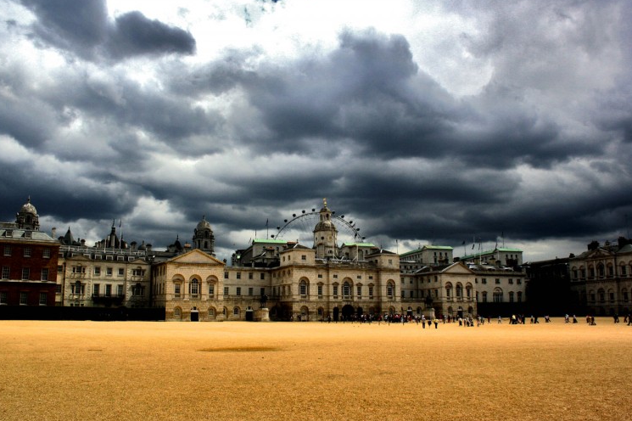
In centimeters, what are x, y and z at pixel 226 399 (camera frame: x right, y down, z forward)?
(-273, 574, 1728)

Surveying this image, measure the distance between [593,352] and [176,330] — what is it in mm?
37803

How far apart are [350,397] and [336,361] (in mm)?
9579

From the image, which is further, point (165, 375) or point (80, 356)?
point (80, 356)

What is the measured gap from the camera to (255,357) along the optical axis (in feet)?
94.5

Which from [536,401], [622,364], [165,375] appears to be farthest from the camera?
[622,364]

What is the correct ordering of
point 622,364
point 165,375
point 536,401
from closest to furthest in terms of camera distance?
point 536,401 < point 165,375 < point 622,364

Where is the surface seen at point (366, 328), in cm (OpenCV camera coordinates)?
(613, 1441, 6951)

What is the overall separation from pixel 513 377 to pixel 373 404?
791 cm

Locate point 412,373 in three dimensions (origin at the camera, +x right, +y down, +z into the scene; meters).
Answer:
(3.92, 6.58, 22.98)

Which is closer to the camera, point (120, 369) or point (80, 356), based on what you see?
point (120, 369)

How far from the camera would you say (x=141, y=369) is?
2343cm

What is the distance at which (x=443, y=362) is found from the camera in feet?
88.6

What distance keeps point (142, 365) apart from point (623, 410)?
18502 millimetres

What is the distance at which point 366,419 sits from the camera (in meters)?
14.9

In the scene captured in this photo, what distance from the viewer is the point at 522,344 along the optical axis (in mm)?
38318

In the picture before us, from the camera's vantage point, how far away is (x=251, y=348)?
34538 mm

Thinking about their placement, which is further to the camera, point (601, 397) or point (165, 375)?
point (165, 375)

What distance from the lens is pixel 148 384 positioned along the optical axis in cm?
1986

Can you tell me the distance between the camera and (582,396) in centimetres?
1796

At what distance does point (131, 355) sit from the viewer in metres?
28.9

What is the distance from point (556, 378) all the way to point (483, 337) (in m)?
25.6

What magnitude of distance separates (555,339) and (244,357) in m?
26.8
